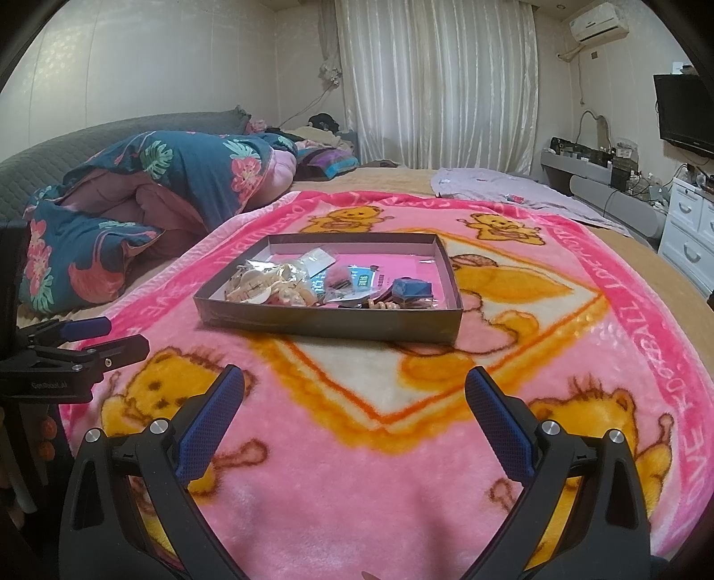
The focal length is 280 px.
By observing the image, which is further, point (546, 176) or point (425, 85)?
point (546, 176)

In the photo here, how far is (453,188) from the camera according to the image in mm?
967

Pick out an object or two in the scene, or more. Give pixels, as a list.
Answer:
- lilac cloth (476, 183)

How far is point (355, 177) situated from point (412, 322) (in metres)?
1.26

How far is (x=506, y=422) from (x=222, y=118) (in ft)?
7.63

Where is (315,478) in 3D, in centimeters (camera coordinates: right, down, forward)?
(-2.5, 12.0, 14.6)

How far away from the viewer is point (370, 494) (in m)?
0.14

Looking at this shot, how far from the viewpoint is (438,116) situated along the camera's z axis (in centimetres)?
220.8

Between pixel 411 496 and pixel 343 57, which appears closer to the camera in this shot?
pixel 411 496

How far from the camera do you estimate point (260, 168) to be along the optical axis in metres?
0.68

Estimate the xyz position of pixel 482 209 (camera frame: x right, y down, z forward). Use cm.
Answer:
(35.7, -23.2, 68.1)

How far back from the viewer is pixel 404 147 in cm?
249.3

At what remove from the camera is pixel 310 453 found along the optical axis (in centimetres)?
16.2

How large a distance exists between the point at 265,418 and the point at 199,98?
92.62 inches

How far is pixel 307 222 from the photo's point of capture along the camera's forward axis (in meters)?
0.65

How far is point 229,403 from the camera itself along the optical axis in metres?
0.09

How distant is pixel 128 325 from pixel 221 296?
0.17 meters

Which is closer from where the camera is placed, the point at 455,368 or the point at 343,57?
the point at 455,368
